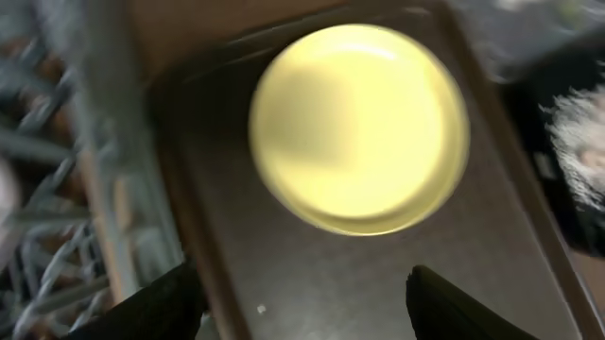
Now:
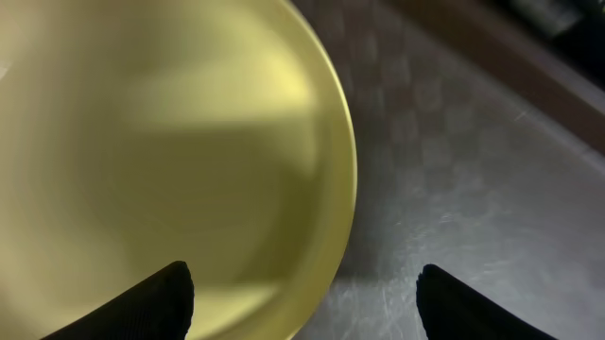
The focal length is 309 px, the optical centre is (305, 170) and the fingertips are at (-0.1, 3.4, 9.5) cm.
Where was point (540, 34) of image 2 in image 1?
[538, 173]
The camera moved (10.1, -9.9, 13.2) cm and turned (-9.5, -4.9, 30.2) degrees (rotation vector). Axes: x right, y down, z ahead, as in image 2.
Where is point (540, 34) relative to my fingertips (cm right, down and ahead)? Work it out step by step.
Match in image 1: (538, 173)
Lens distortion: too large to triangulate
Estimated depth: about 11.8 cm
Right of the camera: about 9.1 cm
Down from the camera: about -5.3 cm
From the fingertips = (right, down, depth) - fingertips = (9.1, -5.3, 11.8) - (-0.1, 3.4, 9.5) = (9.2, -8.7, 2.3) cm
Between the fingers? no
